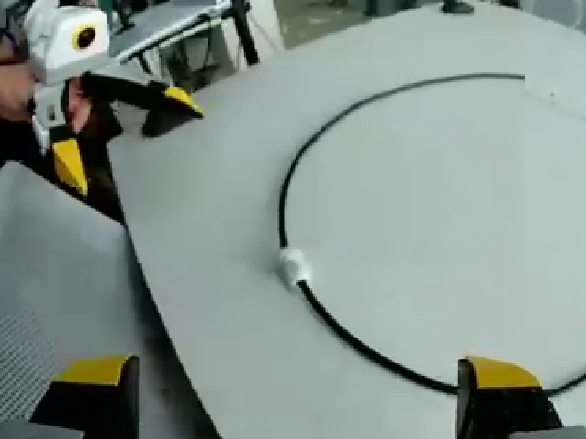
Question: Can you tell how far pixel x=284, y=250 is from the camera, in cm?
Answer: Roughly 25.8 cm.

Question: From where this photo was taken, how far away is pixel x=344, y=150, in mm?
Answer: Roughly 353 mm.

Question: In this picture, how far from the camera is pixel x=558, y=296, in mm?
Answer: Roughly 197 mm.

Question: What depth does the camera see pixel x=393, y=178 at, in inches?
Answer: Roughly 12.3 in.

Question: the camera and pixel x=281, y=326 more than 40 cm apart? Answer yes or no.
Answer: No.

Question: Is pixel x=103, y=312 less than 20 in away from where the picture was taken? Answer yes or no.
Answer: Yes.

